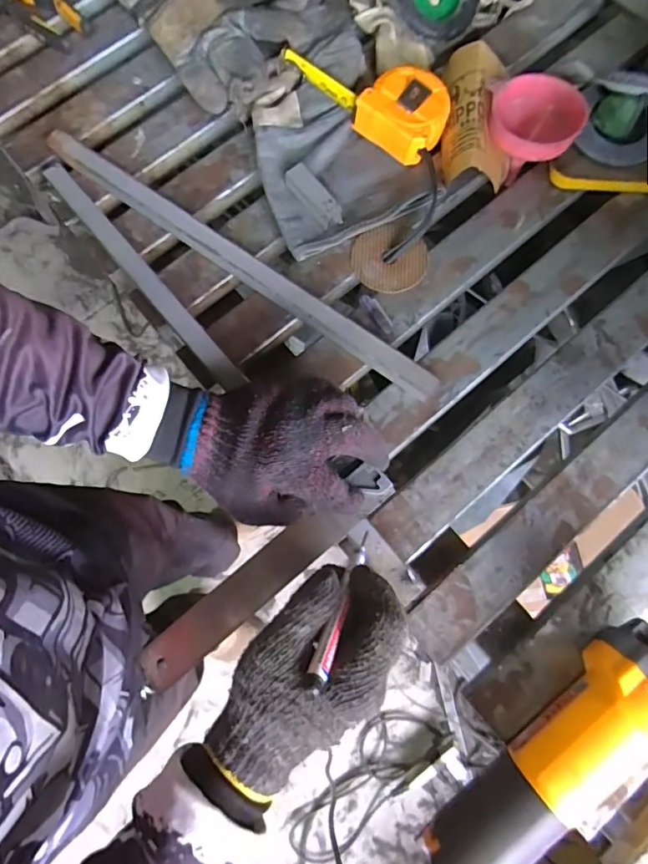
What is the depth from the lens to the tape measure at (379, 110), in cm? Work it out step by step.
Edges: (286, 49), (430, 151)
True size across the view ≈ 17.6 cm
Apparent size = √((430 − 286)² + (151 − 49)²) = 176 px
Focal length ≈ 500 px
Depth = focal length × true size ÷ apparent size = 500 × 17.6 ÷ 176 = 50.0 cm
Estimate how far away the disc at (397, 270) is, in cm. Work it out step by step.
Edges: (349, 258), (428, 258)
True size across the view ≈ 7.5 cm
Apparent size = 428 − 349 = 79 px
Depth = focal length × true size ÷ apparent size = 500 × 7.5 ÷ 79 = 47.5 cm
